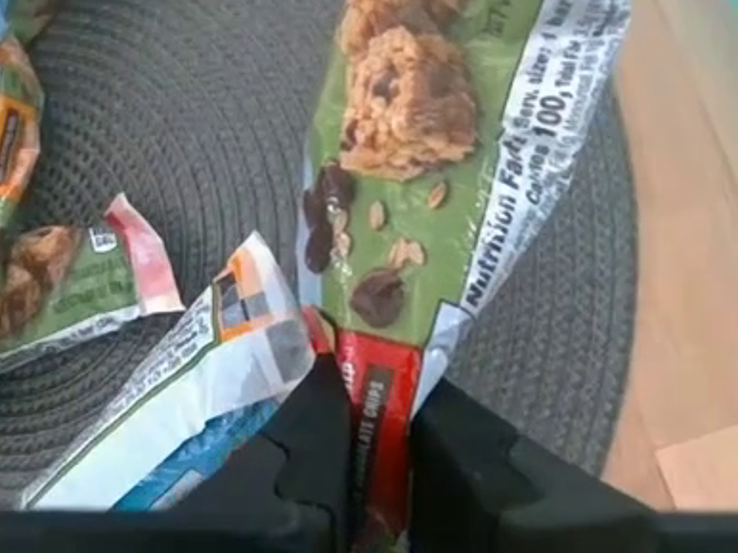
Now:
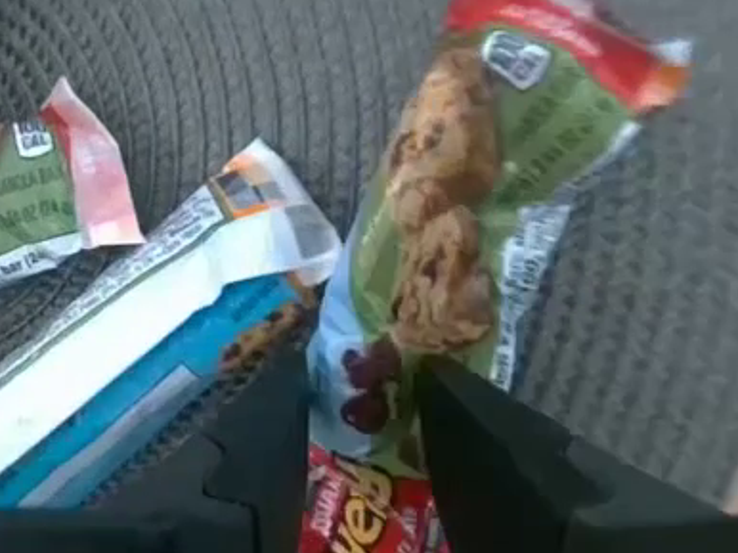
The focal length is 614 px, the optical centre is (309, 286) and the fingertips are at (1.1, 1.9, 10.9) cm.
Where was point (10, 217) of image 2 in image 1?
[87, 294]
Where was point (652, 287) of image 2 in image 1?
[541, 326]
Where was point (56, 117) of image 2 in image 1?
[116, 221]
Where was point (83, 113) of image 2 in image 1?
[135, 218]
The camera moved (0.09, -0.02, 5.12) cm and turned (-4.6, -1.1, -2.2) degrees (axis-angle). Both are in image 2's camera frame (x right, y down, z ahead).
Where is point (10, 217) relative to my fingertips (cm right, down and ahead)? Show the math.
Same point in image 1: (87, 294)
Lens distortion: small
With the camera's turn undone = (87, 294) rotated by (4.6, 1.1, 2.2) degrees = (100, 236)
Parallax in x = 100 - 10 = 90 px
Pixels from centre = 100 - 309 = -209 px
Depth = (focal length · move right - pixels from centre · move ahead) / parallax = (614 · 0.09 - (-209) · 5.12) / 90 = (55.26 - (-1070.08)) / 90 = 1125.34 / 90 = 12.5 cm
Right of the camera = (x - centre x) · depth / focal length = (10 - 309) · 12.5 / 614 = -6.1 cm
Down from the camera = (y - centre y) · depth / focal length = (217 - 286) · 12.5 / 614 = -1.4 cm
Offset = (right, down, depth) - fingertips = (-6.1, -1.4, 12.5) - (1.1, 1.9, 10.9) = (-7.2, -3.3, 1.6) cm
Would closing now pinch that exact spot? no
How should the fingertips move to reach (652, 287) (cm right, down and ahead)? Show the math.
Same point in image 1: (541, 326)
Lens distortion: small
With the camera's turn undone = (541, 326) rotated by (4.6, 1.1, 2.2) degrees = (553, 286)
Parallax in x = 553 - 652 = -99 px
Pixels from centre = 553 - 309 = 244 px
Depth = (focal length · move right - pixels from centre · move ahead) / parallax = (614 · 0.09 - 244 · 5.12) / (-99) = (55.26 - 1249.28) / (-99) = -1194.02 / (-99) = 12.1 cm
Right of the camera = (x - centre x) · depth / focal length = (652 - 309) · 12.1 / 614 = 6.8 cm
Down from the camera = (y - centre y) · depth / focal length = (287 - 286) · 12.1 / 614 = 0.0 cm
Offset = (right, down, depth) - fingertips = (6.8, 0.0, 12.1) - (1.1, 1.9, 10.9) = (5.7, -1.9, 1.2) cm
Would closing now pinch that exact spot? no
